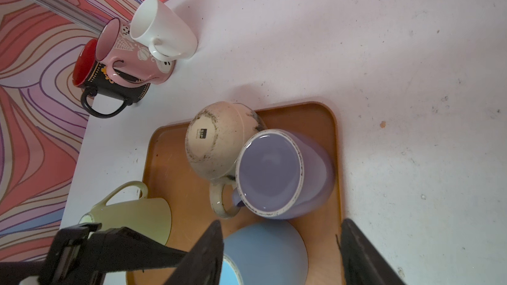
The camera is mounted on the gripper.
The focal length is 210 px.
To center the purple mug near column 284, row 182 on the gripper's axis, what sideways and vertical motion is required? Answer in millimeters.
right by 3 mm, then down by 48 mm

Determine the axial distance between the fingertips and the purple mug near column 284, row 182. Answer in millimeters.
79 mm

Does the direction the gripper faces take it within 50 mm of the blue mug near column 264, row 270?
nope

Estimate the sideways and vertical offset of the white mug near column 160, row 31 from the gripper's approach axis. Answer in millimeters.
left by 217 mm, then up by 48 mm

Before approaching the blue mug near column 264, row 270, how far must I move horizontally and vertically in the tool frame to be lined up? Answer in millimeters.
left by 15 mm, then down by 114 mm

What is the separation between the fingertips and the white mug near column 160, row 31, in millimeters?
395 mm

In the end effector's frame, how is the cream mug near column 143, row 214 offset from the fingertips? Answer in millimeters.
left by 219 mm, then down by 193 mm, then forward by 163 mm

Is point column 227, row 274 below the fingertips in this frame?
yep

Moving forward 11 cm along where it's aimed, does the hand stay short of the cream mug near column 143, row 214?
yep

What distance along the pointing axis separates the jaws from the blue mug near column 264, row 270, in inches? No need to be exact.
2 in

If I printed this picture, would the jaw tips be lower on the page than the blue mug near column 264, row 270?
nope

